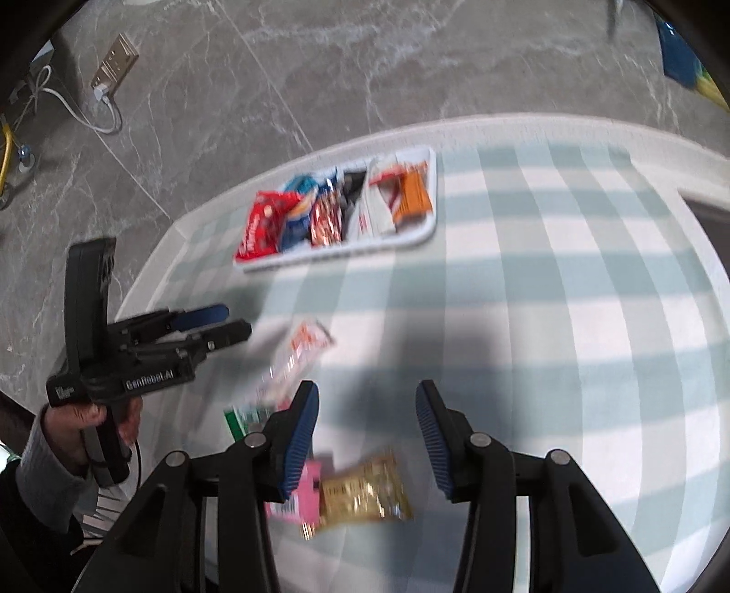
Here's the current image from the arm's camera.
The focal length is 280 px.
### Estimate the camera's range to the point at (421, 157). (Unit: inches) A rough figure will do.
13

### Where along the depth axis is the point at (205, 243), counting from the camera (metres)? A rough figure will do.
0.52

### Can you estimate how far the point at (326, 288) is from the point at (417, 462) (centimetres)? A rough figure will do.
19

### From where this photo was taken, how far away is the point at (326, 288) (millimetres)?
293

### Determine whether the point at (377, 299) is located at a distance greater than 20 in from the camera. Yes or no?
no

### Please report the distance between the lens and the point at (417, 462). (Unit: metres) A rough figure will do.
0.17

